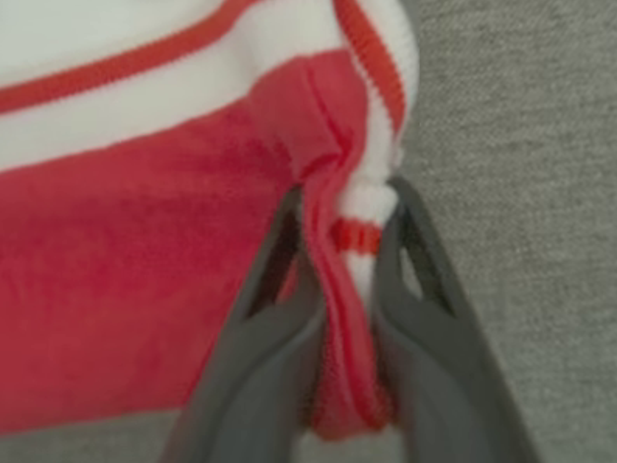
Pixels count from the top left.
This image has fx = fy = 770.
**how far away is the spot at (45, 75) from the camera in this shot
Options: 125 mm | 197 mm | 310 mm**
125 mm

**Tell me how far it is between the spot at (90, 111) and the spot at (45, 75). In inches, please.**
0.4 in.

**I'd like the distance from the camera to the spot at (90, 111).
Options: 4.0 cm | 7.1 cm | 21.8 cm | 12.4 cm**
12.4 cm

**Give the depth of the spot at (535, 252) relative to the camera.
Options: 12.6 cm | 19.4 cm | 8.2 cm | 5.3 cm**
12.6 cm

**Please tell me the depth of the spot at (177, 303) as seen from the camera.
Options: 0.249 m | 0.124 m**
0.124 m

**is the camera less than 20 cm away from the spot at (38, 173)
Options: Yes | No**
Yes

